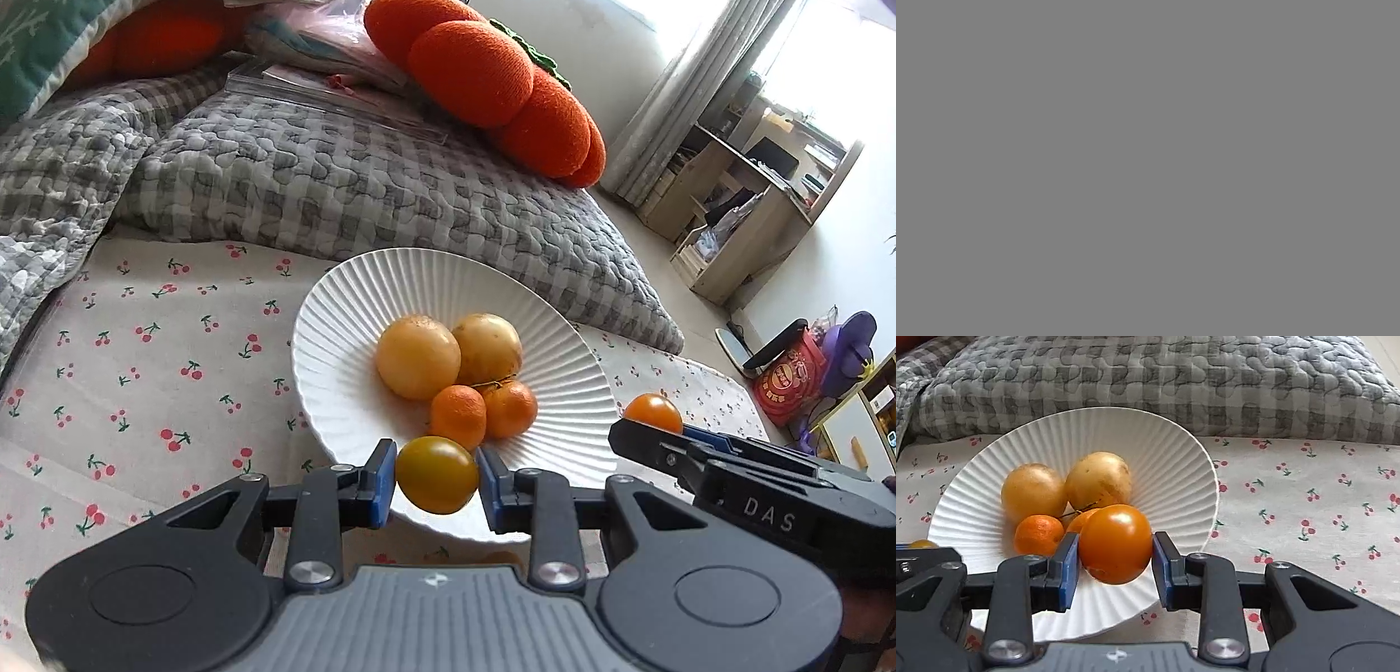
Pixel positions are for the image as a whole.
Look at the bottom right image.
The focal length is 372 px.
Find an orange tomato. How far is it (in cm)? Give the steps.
Position in the image: (1116, 543)
Endpoints: (1115, 504), (1115, 584)
Span in the image = 584 - 504 = 80 px
True span ≈ 2.9 cm
Depth = focal length · true span / span in the image = 372 · 2.9 / 80 = 13.5 cm
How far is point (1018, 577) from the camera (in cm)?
8.7
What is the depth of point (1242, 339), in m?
0.328
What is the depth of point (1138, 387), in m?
0.339
